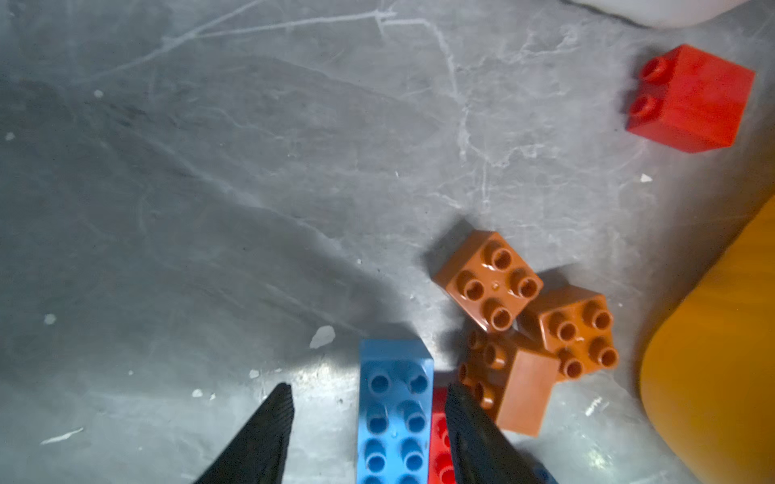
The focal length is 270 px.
Operator: Need to align with the short orange-brown lego at (485,276): what's my horizontal and vertical correction in centimeters?
Robot: right: 4.8 centimetres, then up: 2.5 centimetres
Operator: Where does the blue lego at (396,361) sit laterally compared with the fingertips in centimeters?
Robot: right: 1.0 centimetres
Operator: depth of the blue lego at (396,361)
Use centimeters.
Robot: around 11.1 centimetres
Operator: If the gripper moves 7.3 centimetres in the direction it points, is it still short of the short orange-brown lego at (485,276), or not? (Y/N)
Robot: N
